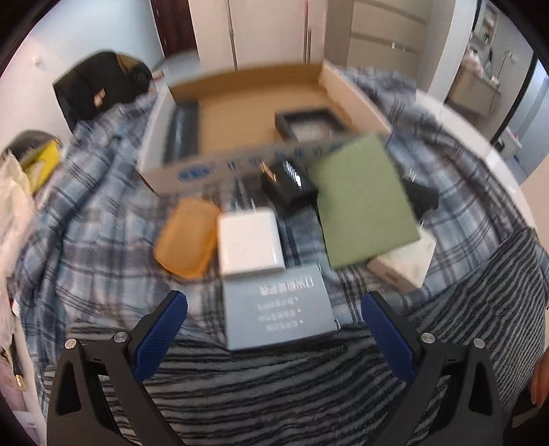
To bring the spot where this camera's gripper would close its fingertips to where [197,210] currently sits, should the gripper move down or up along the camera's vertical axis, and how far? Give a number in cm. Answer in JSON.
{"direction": "up", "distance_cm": 5.2}

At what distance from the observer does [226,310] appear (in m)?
0.120

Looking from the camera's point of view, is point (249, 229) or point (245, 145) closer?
point (249, 229)

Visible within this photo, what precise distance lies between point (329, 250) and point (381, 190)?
0.059 m

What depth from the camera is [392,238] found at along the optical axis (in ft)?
0.414

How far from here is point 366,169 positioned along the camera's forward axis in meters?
0.147

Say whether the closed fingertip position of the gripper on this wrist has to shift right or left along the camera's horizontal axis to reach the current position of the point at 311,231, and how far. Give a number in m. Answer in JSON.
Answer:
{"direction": "right", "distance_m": 0.029}

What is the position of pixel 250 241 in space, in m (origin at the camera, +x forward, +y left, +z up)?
(0.137, 0.016, -0.006)

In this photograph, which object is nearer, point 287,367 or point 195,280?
point 287,367

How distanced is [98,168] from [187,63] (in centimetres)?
343.1

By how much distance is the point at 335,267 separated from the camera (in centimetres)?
14.9

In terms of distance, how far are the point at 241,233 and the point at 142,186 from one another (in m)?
0.143

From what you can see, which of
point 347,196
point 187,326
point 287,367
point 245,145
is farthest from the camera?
point 245,145

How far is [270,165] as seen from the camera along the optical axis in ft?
0.531

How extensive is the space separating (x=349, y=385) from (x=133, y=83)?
1.536 meters

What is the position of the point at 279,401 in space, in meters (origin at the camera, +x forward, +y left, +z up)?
(0.082, -0.002, -0.086)

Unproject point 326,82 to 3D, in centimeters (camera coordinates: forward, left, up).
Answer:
(25.5, -7.9, 22.6)

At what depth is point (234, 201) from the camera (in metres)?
0.176

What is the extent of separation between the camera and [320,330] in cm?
10.9

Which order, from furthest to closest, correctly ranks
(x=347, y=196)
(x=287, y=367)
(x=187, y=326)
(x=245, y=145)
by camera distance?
1. (x=245, y=145)
2. (x=347, y=196)
3. (x=187, y=326)
4. (x=287, y=367)

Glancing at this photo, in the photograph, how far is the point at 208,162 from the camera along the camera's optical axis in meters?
0.162

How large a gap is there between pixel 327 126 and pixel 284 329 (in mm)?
213

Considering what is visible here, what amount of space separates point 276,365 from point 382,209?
121 millimetres

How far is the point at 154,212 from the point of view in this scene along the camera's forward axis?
7.05 inches

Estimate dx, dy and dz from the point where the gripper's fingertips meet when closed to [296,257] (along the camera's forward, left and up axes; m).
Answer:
(0.023, -0.017, 0.016)

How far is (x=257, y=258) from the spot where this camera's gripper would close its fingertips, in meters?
0.021
